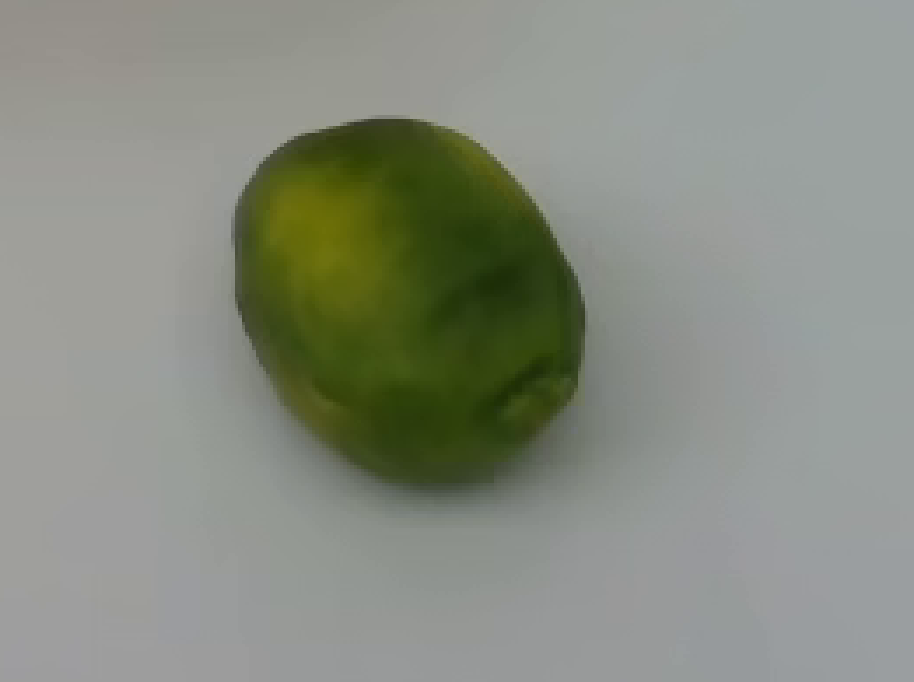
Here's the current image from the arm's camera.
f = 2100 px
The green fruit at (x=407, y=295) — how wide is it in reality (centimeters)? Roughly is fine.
I'd say 6 centimeters.
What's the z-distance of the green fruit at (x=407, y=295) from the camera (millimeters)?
Close to 392 millimeters.
